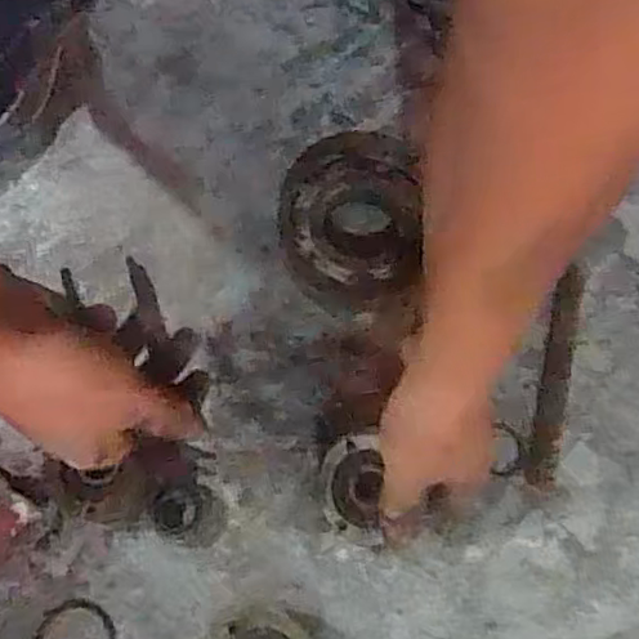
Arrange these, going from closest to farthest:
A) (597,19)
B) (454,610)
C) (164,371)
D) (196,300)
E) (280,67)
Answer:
(597,19) → (164,371) → (454,610) → (196,300) → (280,67)

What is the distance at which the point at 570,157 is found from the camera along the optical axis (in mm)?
273

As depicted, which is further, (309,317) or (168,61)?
(168,61)

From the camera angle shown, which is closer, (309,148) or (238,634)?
(238,634)

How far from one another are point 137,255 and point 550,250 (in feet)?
1.078

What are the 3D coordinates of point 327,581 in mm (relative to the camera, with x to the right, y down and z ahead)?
(5, 164, 494)

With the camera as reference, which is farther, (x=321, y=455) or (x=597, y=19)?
(x=321, y=455)

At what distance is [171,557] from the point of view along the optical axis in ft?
1.615

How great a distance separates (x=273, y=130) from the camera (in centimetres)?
58.2

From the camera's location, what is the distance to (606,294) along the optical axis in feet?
1.819

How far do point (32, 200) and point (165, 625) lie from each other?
31.1cm

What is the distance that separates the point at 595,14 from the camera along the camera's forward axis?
238 mm

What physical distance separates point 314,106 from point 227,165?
0.279ft

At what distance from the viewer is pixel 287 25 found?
607 mm

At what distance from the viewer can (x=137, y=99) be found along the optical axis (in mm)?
582

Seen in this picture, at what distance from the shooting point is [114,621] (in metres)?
0.482

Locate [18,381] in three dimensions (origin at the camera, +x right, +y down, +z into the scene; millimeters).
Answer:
(-130, 27, 330)

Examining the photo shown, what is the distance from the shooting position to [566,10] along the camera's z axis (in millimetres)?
242

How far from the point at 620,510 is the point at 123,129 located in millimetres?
444

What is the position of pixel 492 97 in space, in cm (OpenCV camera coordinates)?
(6.3, -8.1, 27.4)

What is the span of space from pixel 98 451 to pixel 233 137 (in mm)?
290

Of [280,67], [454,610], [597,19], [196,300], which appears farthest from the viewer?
[280,67]

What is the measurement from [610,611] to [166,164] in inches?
16.84
